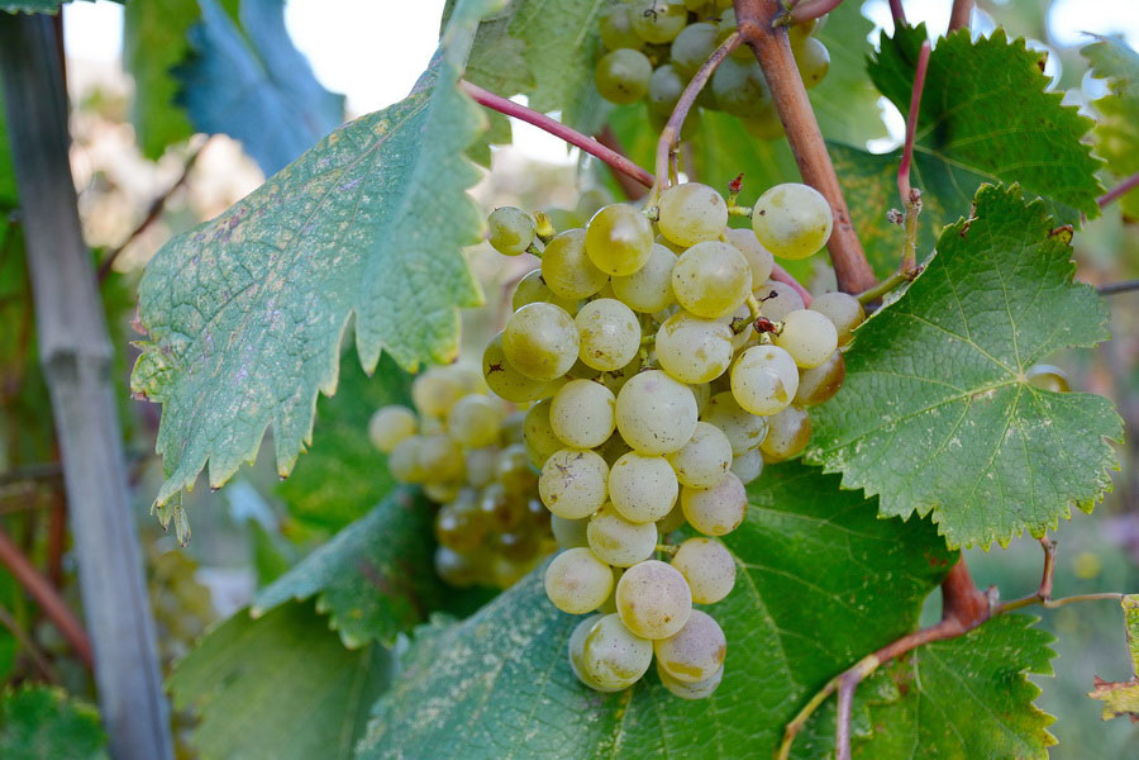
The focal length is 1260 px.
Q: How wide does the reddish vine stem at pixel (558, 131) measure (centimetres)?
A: 0.3 centimetres
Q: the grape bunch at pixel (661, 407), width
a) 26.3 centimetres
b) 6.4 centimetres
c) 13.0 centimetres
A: b) 6.4 centimetres
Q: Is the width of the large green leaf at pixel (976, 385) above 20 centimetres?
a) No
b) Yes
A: a) No
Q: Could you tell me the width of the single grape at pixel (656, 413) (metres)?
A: 0.016 metres
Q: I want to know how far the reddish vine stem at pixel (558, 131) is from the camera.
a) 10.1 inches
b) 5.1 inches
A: a) 10.1 inches
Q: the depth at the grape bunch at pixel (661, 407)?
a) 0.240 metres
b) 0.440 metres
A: a) 0.240 metres
